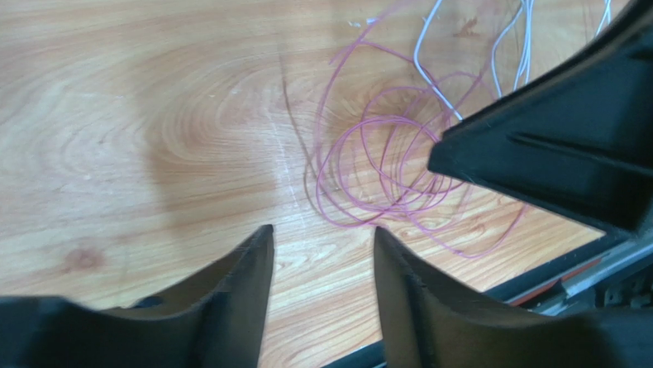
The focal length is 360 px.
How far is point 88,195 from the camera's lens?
0.16 metres

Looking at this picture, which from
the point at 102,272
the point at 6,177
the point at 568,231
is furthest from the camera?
the point at 568,231

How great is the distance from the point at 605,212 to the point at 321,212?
5.38 inches

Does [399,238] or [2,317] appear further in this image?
[399,238]

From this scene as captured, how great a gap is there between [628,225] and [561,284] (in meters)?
0.26

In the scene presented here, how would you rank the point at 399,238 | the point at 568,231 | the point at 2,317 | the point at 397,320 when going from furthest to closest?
the point at 568,231, the point at 399,238, the point at 397,320, the point at 2,317

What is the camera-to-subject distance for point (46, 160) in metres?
0.15

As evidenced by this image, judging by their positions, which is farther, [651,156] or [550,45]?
[550,45]

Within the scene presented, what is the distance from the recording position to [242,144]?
0.19 metres

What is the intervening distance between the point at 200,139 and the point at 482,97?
19.4cm

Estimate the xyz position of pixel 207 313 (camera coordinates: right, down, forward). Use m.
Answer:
(-0.022, 0.024, 0.065)

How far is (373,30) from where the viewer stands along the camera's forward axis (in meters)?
0.21

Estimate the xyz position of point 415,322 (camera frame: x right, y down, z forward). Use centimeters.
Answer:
(2.0, 3.1, 7.8)

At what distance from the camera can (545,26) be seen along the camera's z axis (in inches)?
10.64

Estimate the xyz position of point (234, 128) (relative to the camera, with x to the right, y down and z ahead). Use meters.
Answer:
(-0.048, -0.029, 0.187)

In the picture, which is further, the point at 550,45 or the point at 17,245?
the point at 550,45

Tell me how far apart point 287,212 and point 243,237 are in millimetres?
29

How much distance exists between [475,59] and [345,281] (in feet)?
0.58

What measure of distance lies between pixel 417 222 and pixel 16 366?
0.24 metres

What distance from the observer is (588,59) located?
0.12 meters

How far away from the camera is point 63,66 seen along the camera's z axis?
0.500ft

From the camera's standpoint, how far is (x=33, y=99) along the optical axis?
0.15 m

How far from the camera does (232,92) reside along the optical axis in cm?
18.3
